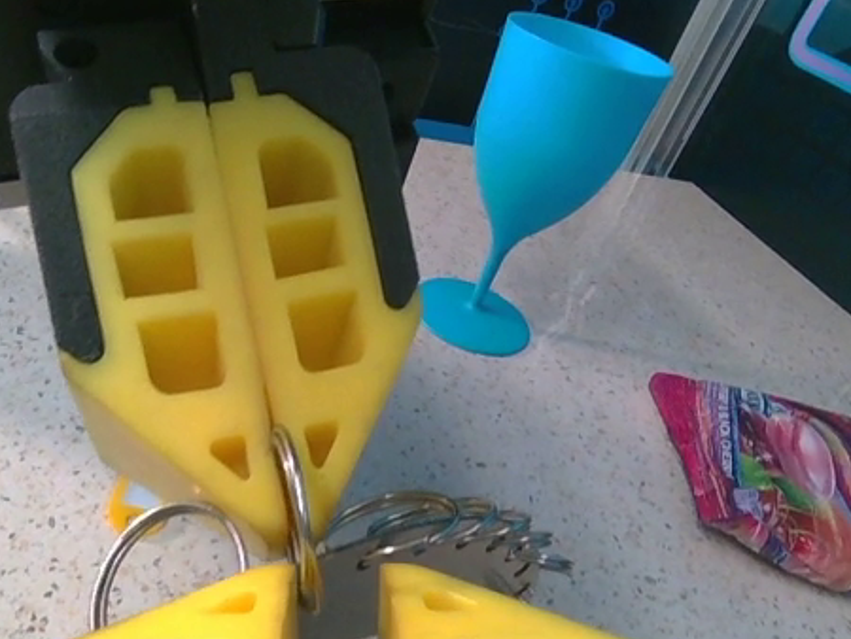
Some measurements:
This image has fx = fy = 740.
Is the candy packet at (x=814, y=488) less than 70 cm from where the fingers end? yep
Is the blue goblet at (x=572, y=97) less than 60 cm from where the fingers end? yep
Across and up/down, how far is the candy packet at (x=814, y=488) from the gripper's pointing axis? right: 22.9 cm and down: 15.2 cm
